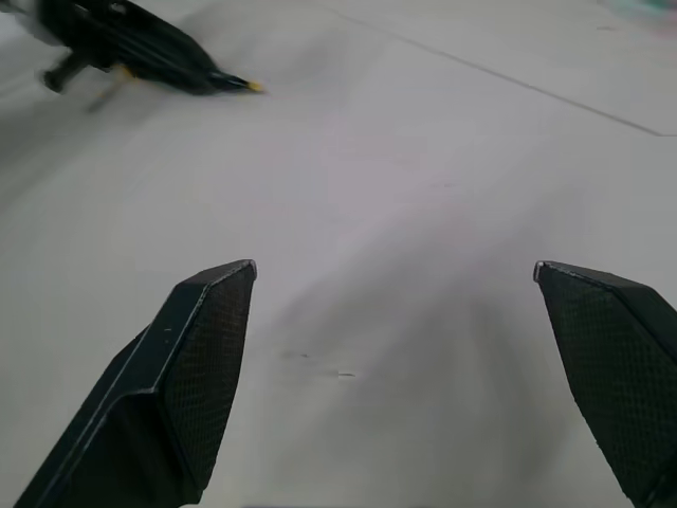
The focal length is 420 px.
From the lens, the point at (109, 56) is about 28.5 cm away.
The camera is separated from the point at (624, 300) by 7.2 cm.
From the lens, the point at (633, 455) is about 6.8 cm away.
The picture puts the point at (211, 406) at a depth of 7.3 cm.
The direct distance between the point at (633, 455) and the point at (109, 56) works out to 34.3 cm.
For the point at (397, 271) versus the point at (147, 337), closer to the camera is the point at (147, 337).
